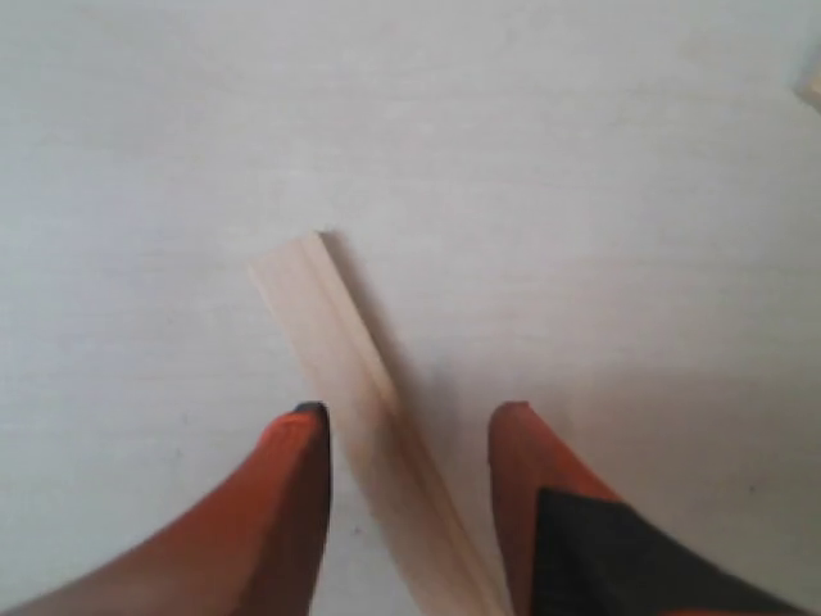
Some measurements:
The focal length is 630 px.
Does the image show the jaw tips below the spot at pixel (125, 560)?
No.

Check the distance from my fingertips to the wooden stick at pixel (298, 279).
Estimated at 49 millimeters.

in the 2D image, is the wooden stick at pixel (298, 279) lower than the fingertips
No.

